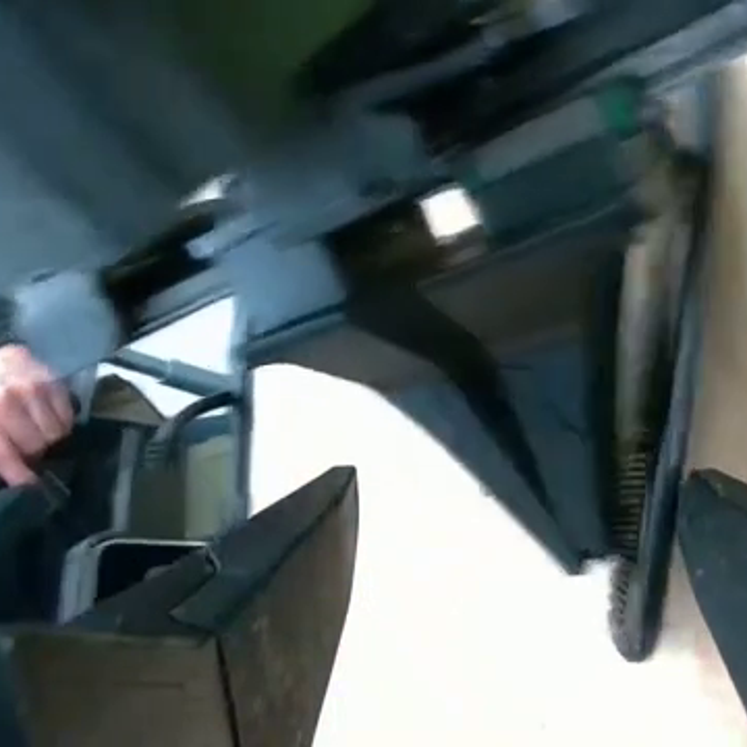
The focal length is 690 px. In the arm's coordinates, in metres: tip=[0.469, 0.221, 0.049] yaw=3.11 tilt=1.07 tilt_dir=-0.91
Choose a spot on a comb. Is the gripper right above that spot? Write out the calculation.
Comb: at (644, 395)
Spot straight below the gripper: (637, 521)
Error right in the image ≈ 0.005 m
Error up in the image ≈ 0.023 m
Image right, in the arm's axes = (cos(yaw), sin(yaw)) = (cos(3.11), sin(3.11)) = (-1.000, 0.032)
Image up, in the arm's axes = (-sin(yaw), cos(yaw)) = (-0.032, -1.000)
Move = error right · image right + error up · image up = 0.005 · (-1.000, 0.032) + 0.023 · (-0.032, -1.000) = (-0.006, -0.023) m
Target = tip + move = (0.469, 0.221) + (-0.006, -0.023) = (0.463, 0.198) m
Distance to move = √((-0.006)² + (-0.023)²) = 0.024 m
Lined up (within 0.02 m)? 0.024 ≥ 0.02, so no
